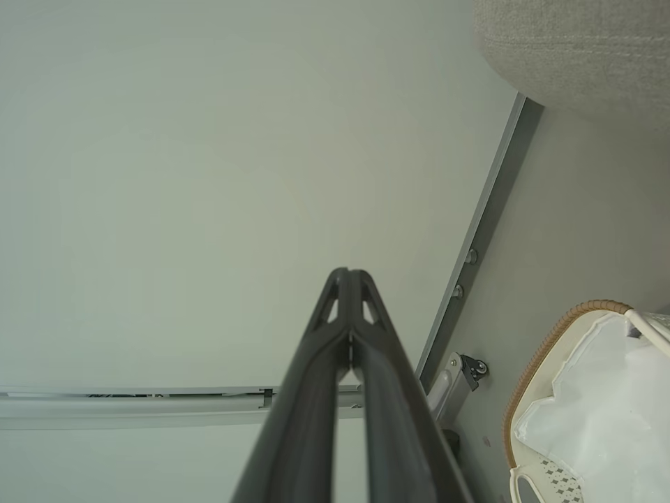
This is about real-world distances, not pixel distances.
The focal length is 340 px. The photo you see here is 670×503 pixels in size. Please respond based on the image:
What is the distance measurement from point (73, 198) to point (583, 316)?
0.78 meters

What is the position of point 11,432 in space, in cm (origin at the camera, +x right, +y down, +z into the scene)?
(-65.4, 36.7, 66.2)

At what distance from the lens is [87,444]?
0.67 metres

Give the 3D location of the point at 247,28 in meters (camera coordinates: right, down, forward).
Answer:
(-0.130, -0.332, 0.499)

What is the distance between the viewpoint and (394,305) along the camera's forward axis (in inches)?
31.79

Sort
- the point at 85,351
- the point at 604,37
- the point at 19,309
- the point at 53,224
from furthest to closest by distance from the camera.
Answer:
1. the point at 85,351
2. the point at 19,309
3. the point at 53,224
4. the point at 604,37

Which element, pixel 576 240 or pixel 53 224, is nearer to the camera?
pixel 576 240

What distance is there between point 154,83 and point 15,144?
0.808 ft

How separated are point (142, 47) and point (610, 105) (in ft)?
1.91

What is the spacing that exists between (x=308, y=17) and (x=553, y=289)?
598 millimetres

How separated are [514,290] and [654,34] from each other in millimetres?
606

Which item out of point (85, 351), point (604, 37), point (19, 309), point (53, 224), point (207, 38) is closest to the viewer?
point (604, 37)

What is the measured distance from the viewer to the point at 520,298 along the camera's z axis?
664 mm

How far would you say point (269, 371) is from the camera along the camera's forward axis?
86.4cm

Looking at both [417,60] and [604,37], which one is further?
[417,60]

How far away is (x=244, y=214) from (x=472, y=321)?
1.920 feet

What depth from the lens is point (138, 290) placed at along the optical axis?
27.22 inches

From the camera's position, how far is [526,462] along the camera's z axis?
45.7 centimetres

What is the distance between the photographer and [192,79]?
524 millimetres

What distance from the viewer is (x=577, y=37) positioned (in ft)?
0.62

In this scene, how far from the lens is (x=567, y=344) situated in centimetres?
40.6

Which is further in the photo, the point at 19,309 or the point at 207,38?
the point at 19,309

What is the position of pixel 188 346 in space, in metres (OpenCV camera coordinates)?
(-0.336, 0.220, 0.786)
